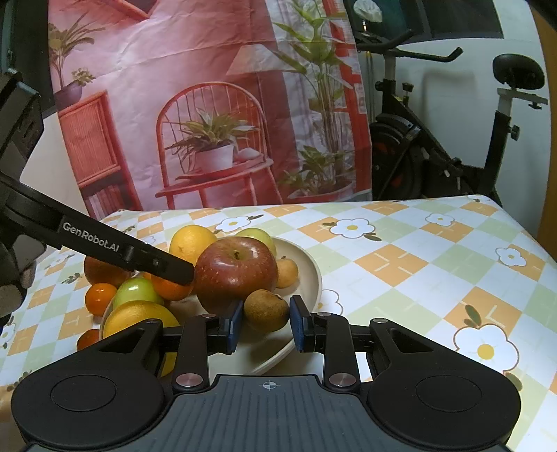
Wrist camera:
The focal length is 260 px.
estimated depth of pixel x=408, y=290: 19.2 cm
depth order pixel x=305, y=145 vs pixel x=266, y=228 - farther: Pixel x=305, y=145
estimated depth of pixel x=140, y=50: 63.1 cm
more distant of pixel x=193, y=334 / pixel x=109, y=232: Pixel x=109, y=232
